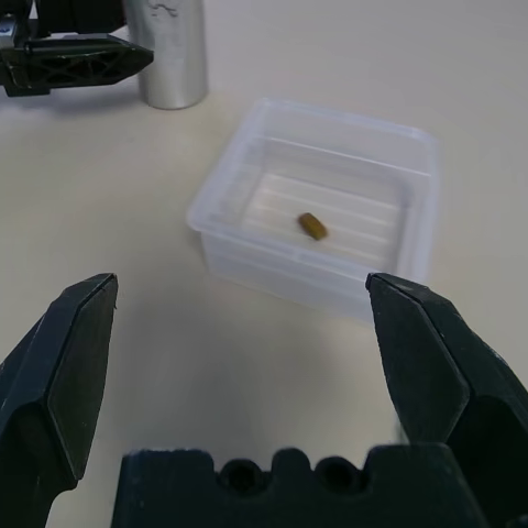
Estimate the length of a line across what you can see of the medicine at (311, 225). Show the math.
Physical size ≈ 1.9 cm
Edges: (301, 215), (324, 238)
Size in pixels = sqrt((324 - 301)^2 + (238 - 215)^2) = 33 px
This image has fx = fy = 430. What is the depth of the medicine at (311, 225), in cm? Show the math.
Depth = focal length * physical size / size in pixels = 430 * 1.9 / 33 = 24.8 cm
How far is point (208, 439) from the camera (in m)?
0.177
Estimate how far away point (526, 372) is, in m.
0.185
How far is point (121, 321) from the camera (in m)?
0.214
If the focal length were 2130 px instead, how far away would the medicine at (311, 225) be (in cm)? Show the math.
Depth = focal length * physical size / size in pixels = 2130 * 1.9 / 33 = 122.6 cm
